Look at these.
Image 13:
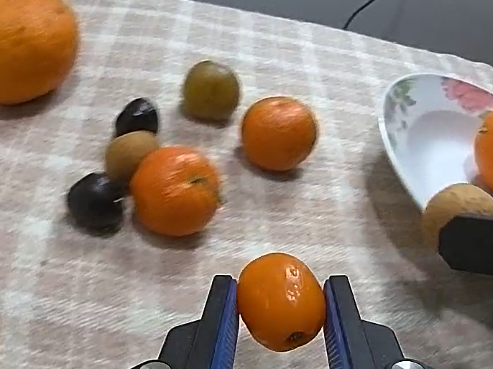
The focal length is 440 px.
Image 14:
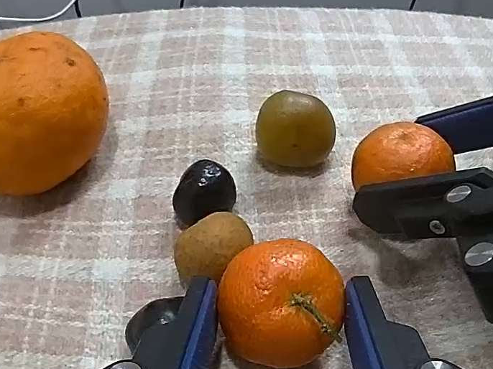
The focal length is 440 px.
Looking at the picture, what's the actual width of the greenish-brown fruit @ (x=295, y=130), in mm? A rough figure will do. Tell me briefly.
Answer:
I'd say 33 mm.
